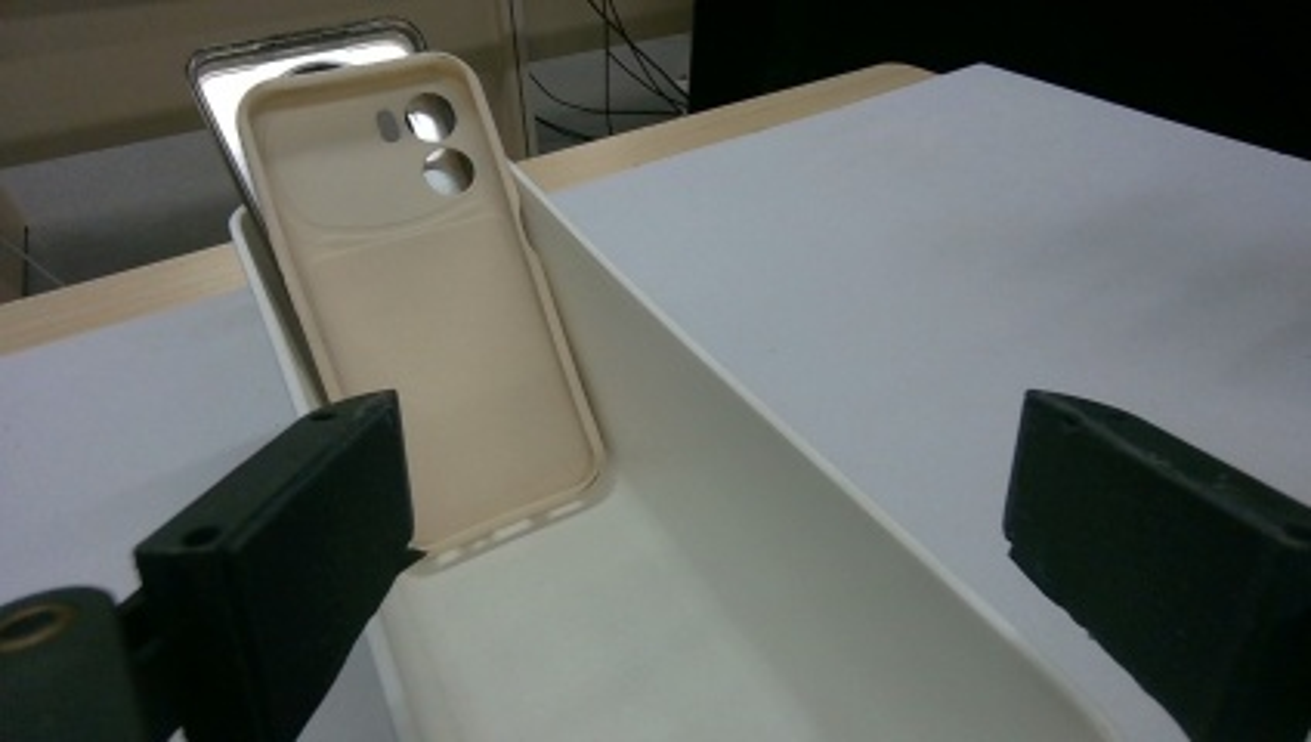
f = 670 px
1. If every pixel's y were replaced by height minus y, which side would the beige phone case seen at (422, 295) land on, right or left?
[A] right
[B] left
[B] left
2. If the image were mirrored left to right before planning, on which side, right or left, would the beige phone case seen at (422, 295) appear?
[A] left
[B] right
[B] right
3. Would the dark-rimmed phone survive a crop that discards the left half of the image?
[A] yes
[B] no
[B] no
